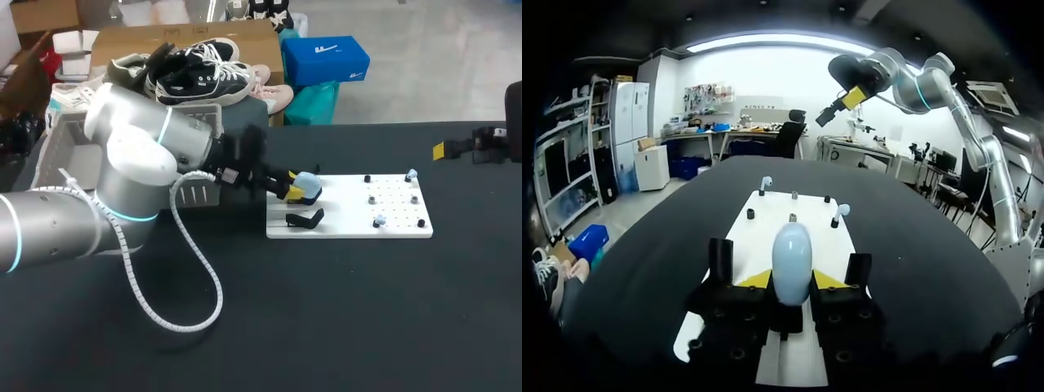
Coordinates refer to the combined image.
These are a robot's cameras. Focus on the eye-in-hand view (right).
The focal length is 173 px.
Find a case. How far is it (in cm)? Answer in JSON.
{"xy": [792, 260], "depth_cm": 9.2}
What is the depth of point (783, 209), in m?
0.274
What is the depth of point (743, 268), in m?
0.159
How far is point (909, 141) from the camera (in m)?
2.680
